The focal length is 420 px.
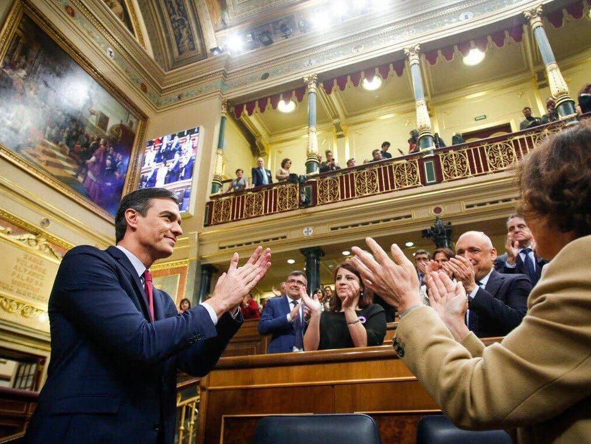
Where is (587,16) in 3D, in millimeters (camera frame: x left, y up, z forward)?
(-6067, 4253, 8785)

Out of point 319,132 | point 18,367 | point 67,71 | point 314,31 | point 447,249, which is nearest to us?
point 447,249

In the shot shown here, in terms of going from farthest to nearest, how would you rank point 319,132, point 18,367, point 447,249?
point 319,132, point 18,367, point 447,249

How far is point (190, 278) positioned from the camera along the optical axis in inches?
321

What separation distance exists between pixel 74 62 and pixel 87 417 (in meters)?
8.68

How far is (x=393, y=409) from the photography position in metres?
1.81

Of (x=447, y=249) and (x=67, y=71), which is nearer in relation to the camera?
(x=447, y=249)

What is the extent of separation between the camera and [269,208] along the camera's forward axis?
27.2 feet

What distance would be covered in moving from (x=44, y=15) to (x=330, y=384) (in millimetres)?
8495

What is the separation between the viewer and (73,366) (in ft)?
3.77

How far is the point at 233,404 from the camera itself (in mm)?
2073

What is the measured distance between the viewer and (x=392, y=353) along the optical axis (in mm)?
1874

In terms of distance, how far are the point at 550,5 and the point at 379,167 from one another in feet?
14.5

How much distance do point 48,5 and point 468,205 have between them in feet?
27.0

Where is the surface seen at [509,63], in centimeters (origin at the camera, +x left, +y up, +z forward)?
(-504, 373, 996)

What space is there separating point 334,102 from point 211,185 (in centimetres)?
409

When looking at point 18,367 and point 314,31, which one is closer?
point 18,367

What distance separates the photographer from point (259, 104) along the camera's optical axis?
33.0 feet

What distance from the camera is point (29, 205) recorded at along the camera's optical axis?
6.68 m

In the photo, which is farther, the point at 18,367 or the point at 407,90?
the point at 407,90

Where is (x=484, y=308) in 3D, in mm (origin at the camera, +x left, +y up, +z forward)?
(-819, -374, 1825)

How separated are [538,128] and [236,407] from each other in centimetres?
675

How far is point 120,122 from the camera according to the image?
30.0ft
